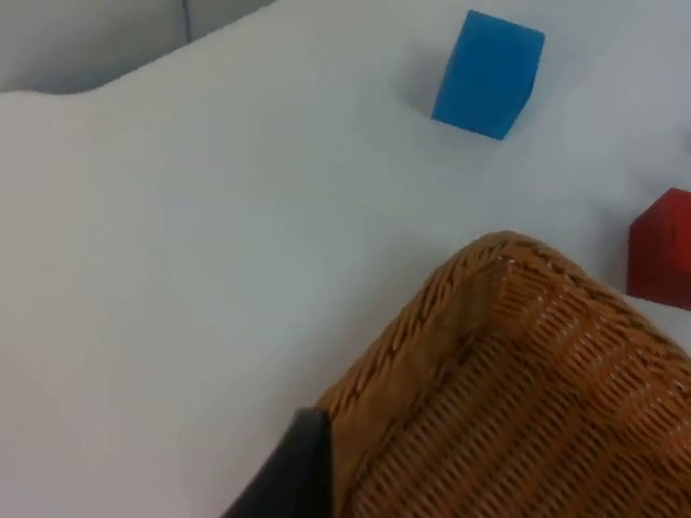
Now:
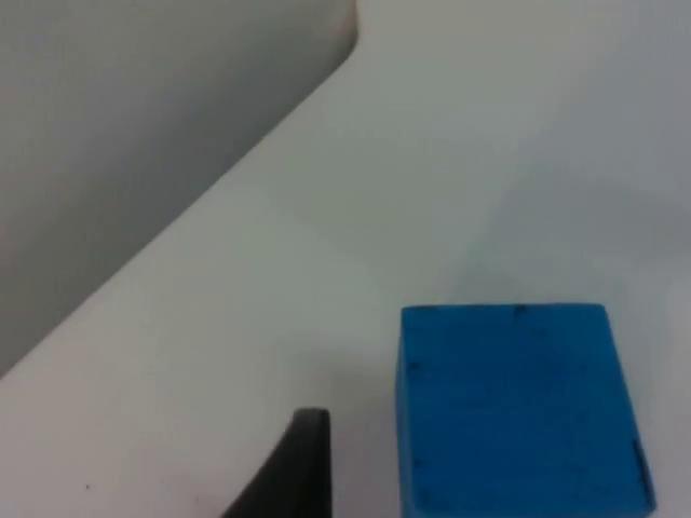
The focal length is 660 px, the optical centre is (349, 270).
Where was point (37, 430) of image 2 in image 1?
[289, 26]
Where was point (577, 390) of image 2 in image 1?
[525, 54]
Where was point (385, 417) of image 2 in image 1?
[442, 70]
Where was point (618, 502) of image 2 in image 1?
[523, 88]
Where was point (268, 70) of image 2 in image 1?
out of view
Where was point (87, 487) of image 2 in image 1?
[309, 55]
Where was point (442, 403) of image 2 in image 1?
[475, 43]
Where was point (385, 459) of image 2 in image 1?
[437, 85]
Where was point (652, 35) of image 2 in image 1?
out of view
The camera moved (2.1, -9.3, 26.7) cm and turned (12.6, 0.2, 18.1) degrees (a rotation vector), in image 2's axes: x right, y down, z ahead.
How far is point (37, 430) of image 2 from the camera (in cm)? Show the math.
Match in image 1: (289, 26)
Lens distortion: small
Without the rotation = (289, 26) rotated by (-12.6, -0.2, -18.1) degrees = (243, 207)
Disparity in y = 207 - 430 = -223 px
Pixels from centre = 207 - 270 = -63 px
Depth = (focal length × move down - pixels from centre × move ahead) / disparity = (660 × (-9.3) - (-63) × 26.7) / (-223) = (-6138 - (-1682.1)) / (-223) = -4455.9 / (-223) = 20.0 cm
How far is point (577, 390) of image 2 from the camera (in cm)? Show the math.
Match in image 1: (525, 54)
Lens distortion: small
Without the rotation = (525, 54) rotated by (-12.6, -0.2, -18.1) degrees = (464, 164)
Disparity in y = 164 - 390 = -226 px
Pixels from centre = 164 - 270 = -106 px
Depth = (focal length × move down - pixels from centre × move ahead) / disparity = (660 × (-9.3) - (-106) × 26.7) / (-226) = (-6138 - (-2830.2)) / (-226) = -3307.8 / (-226) = 14.6 cm
